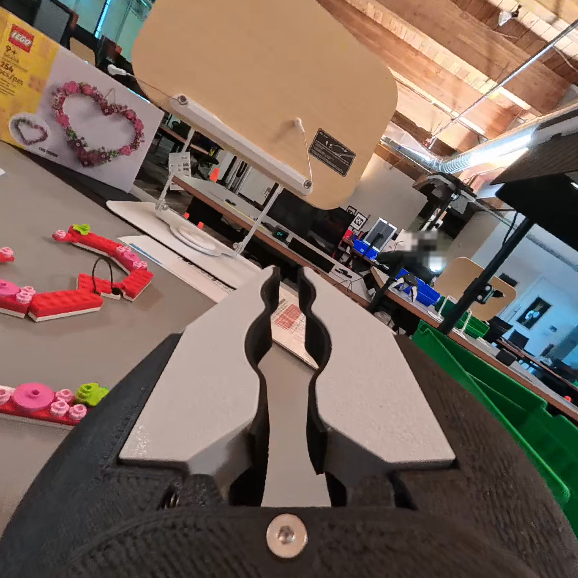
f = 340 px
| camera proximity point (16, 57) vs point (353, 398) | point (353, 398) |
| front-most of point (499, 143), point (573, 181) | point (573, 181) |
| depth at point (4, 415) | 154 millimetres |
